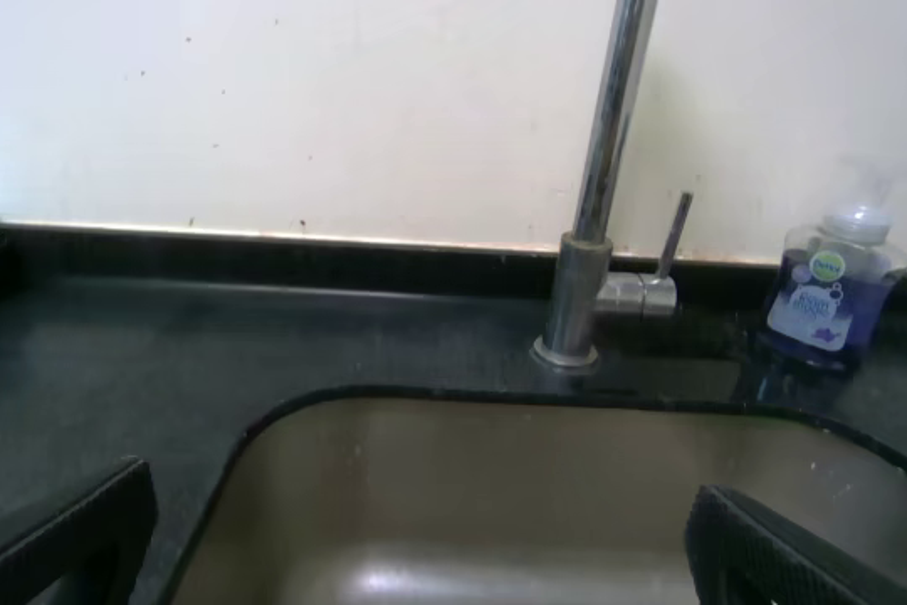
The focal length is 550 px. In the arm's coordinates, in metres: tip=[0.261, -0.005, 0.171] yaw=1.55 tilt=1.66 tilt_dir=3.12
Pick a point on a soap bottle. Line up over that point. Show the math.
Soap bottle: at (832, 288)
Spot straight below the gripper: below the picture
Gap right in the picture ≈ 0.270 m
Gap up in the picture ≈ 0.289 m
Picture right, in the arm's axes = (cos(yaw), sin(yaw)) = (cos(1.55), sin(1.55)) = (0.021, 1.000)
Picture up, in the arm's axes = (-sin(yaw), cos(yaw)) = (-1.000, 0.021)
Move = gap right × picture right + gap up × picture up = 0.270 × (0.021, 1.000) + 0.289 × (-1.000, 0.021) = (-0.283, 0.276) m
New position = tip + move = (0.261, -0.005) + (-0.283, 0.276) = (-0.022, 0.271) m
Distance to move = √((-0.283)² + 0.276²) = 0.395 m
Lined up before the move (within 0.02 m)? 0.395 ≥ 0.02, so no
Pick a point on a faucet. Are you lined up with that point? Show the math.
Faucet: at (605, 200)
Spot straight below the gripper: below the picture
Gap right in the picture ≈ 0.096 m
Gap up in the picture ≈ 0.268 m
Picture right, in the arm's axes = (cos(yaw), sin(yaw)) = (cos(1.55), sin(1.55)) = (0.021, 1.000)
Picture up, in the arm's axes = (-sin(yaw), cos(yaw)) = (-1.000, 0.021)
Move = gap right × picture right + gap up × picture up = 0.096 × (0.021, 1.000) + 0.268 × (-1.000, 0.021) = (-0.266, 0.102) m
New position = tip + move = (0.261, -0.005) + (-0.266, 0.102) = (-0.005, 0.097) m
Distance to move = √((-0.266)² + 0.102²) = 0.285 m
Lined up (within 0.02 m)? 0.285 ≥ 0.02, so no
